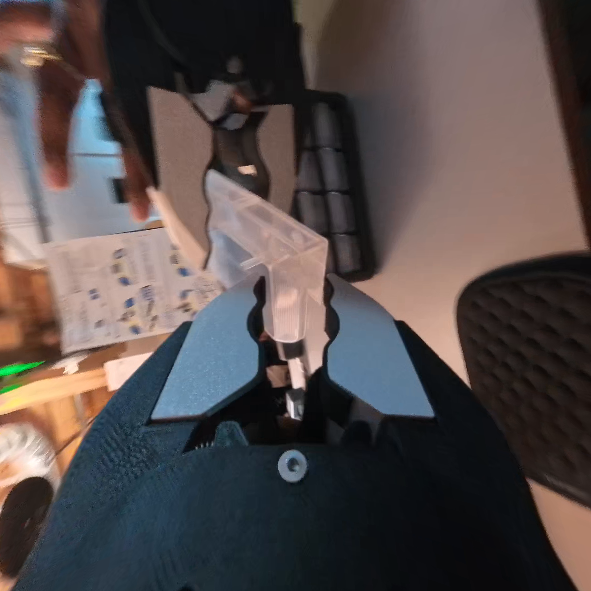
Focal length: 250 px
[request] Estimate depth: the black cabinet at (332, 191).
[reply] Looks like 35.8cm.
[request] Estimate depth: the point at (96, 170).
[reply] Looks like 420.9cm.
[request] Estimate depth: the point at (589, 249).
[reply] Looks like 17.2cm.
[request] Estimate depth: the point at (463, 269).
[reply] Looks like 25.4cm.
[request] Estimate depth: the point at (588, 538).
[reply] Looks like 19.6cm.
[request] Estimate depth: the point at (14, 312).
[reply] Looks like 326.0cm.
